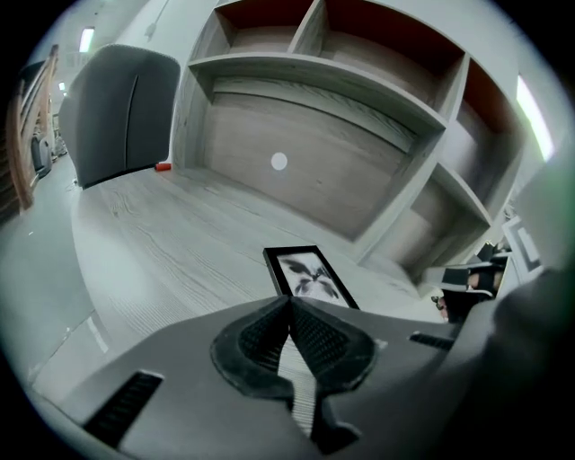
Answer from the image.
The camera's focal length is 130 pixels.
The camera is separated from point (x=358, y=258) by 29 cm.
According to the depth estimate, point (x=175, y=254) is 16 cm from the camera.
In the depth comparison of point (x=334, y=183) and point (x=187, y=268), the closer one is point (x=187, y=268).
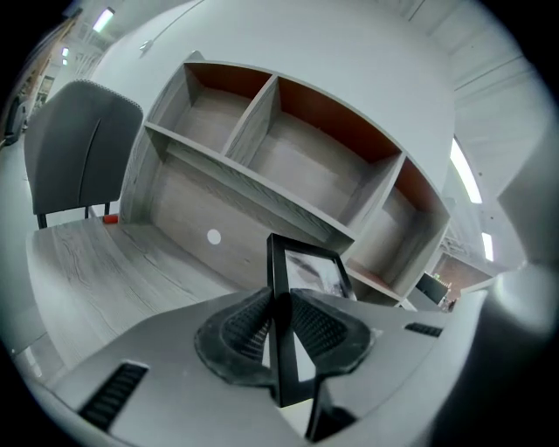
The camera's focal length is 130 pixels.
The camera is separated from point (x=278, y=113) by 30 cm.
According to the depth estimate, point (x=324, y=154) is 33 cm from the camera.
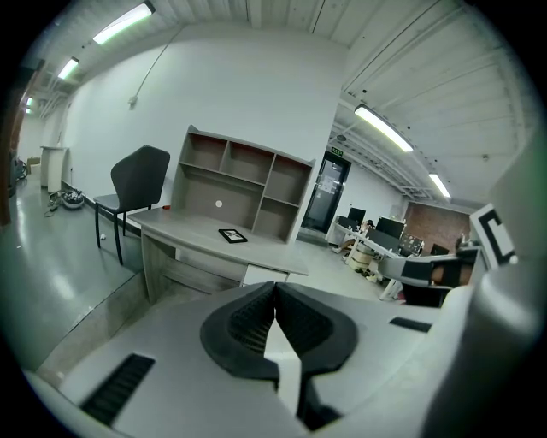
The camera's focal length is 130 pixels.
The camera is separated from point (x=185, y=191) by 87 cm.
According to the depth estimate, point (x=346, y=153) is 299 cm from the camera.
